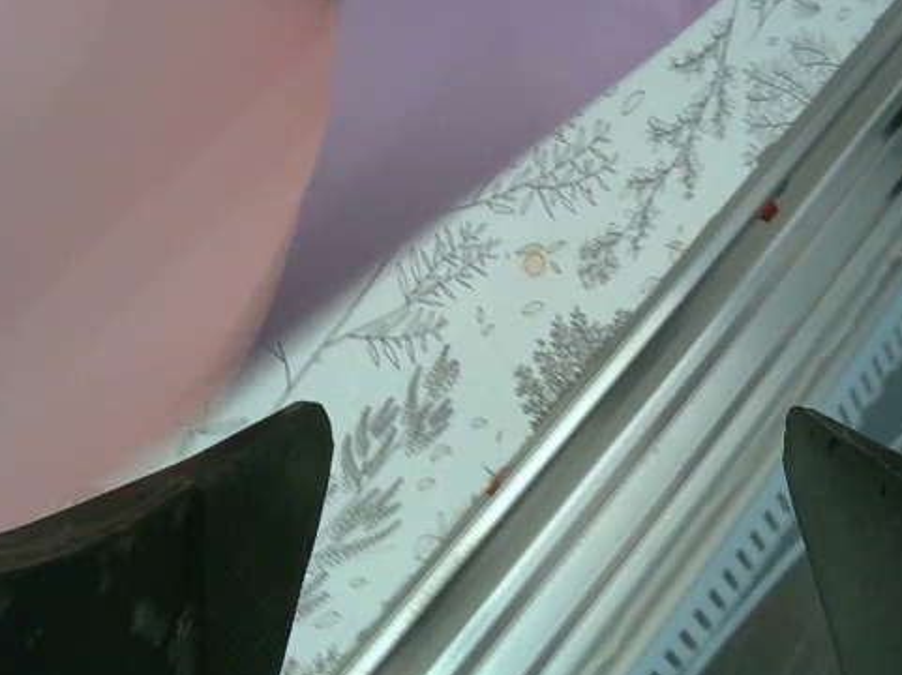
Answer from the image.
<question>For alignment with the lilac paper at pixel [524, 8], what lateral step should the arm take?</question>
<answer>1.0 cm left</answer>
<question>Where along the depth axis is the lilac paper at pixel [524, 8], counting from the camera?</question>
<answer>20.8 cm</answer>
